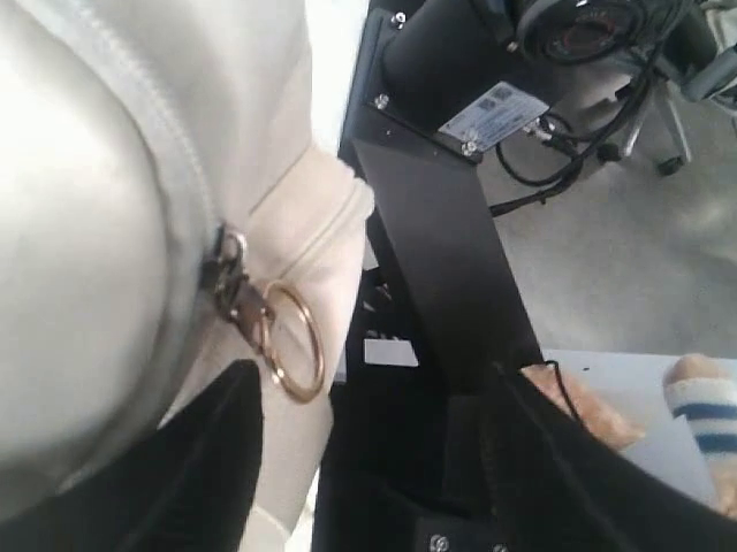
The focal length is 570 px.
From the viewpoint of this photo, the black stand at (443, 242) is 386 mm away.
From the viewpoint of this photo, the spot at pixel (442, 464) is 415 mm away.
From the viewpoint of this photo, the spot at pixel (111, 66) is 101 mm away.
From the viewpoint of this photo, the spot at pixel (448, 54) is 320 mm away.
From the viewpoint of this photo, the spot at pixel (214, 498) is 86 mm away.
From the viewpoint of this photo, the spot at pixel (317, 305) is 171 mm away.
